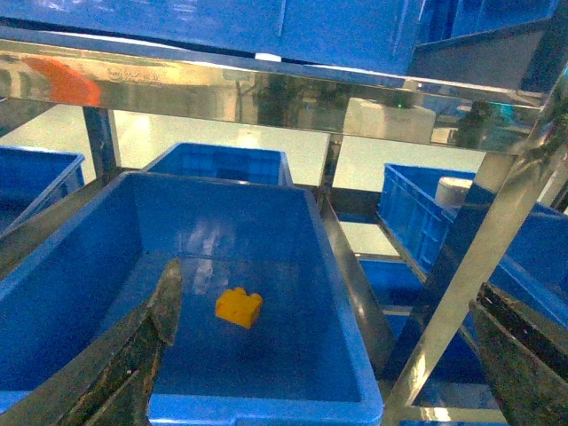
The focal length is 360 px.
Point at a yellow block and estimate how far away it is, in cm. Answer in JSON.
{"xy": [239, 307], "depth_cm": 56.9}
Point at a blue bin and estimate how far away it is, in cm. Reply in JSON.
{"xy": [266, 411], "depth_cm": 26.5}
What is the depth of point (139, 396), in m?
0.081
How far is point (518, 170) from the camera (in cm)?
28.6
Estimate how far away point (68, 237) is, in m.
0.446
